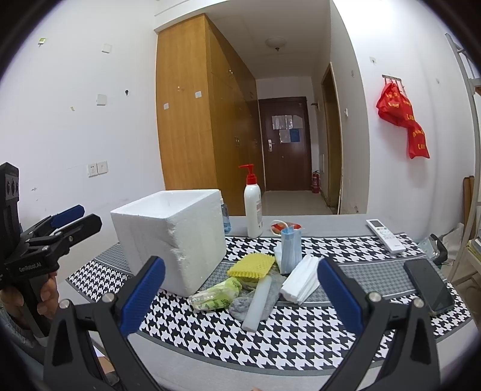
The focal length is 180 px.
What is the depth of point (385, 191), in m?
1.115
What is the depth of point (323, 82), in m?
2.095
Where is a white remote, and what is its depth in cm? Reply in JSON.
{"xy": [386, 235], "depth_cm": 36.6}
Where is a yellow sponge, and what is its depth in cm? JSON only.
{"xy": [251, 266], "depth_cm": 33.8}
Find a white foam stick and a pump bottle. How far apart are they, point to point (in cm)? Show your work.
White foam stick: pixel (258, 302), depth ≈ 25.9 cm
Pump bottle: pixel (253, 207), depth ≈ 48.1 cm
Difference in the image plane ≈ 14.7 cm
Depth difference = 48.1 − 25.9 = 22.2 cm
Straight-line distance = √(difference in the image plane² + depth difference²) = √(14.7² + 22.2²) = 26.6 cm
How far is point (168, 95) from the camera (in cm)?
145.7
